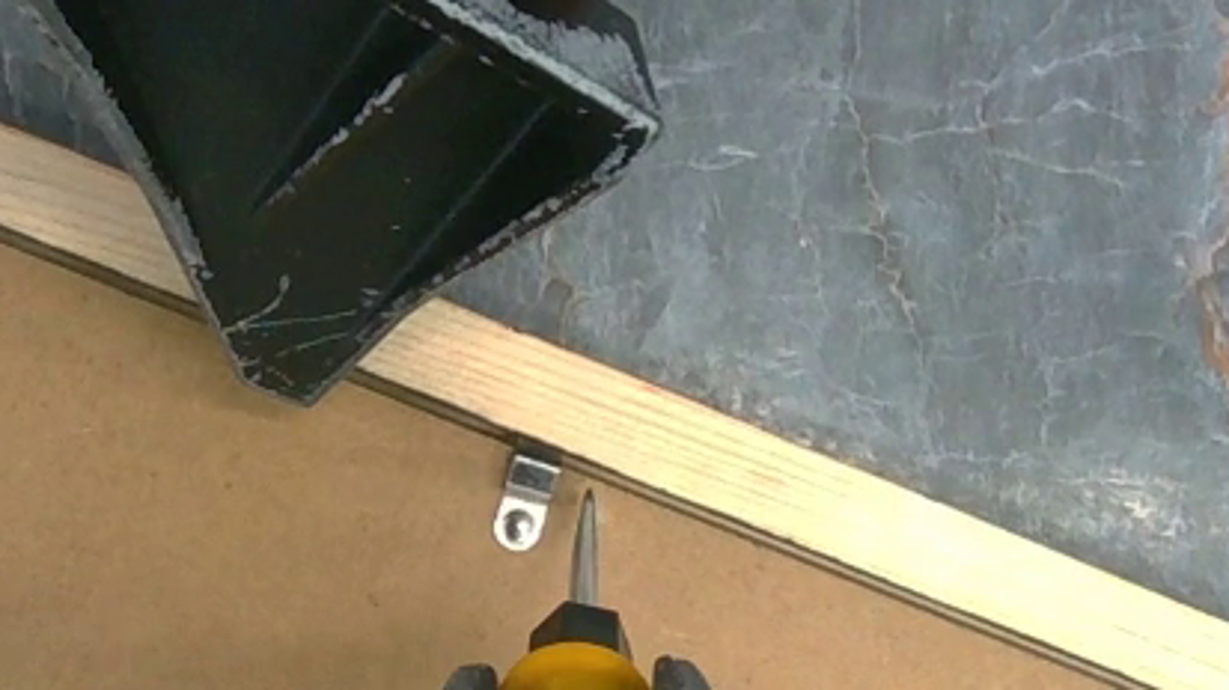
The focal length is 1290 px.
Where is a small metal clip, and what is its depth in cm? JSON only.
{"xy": [519, 516], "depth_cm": 21.6}
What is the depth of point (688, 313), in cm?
22.6
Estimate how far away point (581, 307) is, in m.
0.224
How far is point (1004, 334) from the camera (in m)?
0.232
